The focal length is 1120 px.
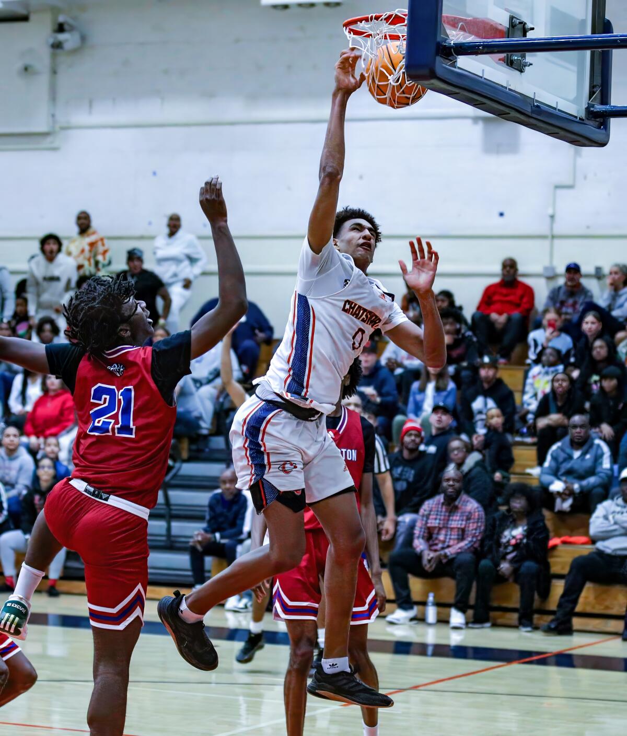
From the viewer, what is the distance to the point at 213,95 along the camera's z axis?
17.9m

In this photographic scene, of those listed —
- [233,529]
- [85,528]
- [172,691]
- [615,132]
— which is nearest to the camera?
[85,528]

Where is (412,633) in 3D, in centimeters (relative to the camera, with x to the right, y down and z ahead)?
(93, 250, 1049)

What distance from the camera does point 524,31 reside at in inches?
208

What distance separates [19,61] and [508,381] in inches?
398

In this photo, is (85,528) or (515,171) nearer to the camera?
(85,528)

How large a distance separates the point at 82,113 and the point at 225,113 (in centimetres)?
256

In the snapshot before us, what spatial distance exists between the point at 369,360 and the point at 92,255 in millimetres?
5928

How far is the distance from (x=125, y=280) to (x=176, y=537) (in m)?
8.78

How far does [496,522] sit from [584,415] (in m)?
1.89

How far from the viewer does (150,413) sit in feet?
15.0

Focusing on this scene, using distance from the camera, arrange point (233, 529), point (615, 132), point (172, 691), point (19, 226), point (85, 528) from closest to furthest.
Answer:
point (85, 528) → point (172, 691) → point (233, 529) → point (615, 132) → point (19, 226)

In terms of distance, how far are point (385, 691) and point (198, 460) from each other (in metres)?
7.31

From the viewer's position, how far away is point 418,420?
13.2 meters

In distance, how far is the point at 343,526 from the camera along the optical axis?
5.03m

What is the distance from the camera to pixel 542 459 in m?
12.5

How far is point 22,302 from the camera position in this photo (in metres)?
16.6

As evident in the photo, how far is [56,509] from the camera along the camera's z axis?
4.61 metres

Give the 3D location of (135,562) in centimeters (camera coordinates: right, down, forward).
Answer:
(-72, 79, 453)

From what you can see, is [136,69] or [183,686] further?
[136,69]

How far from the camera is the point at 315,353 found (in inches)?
197

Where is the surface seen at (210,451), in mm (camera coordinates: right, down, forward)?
(-1354, 1102, 14742)

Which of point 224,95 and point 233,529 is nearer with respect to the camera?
point 233,529
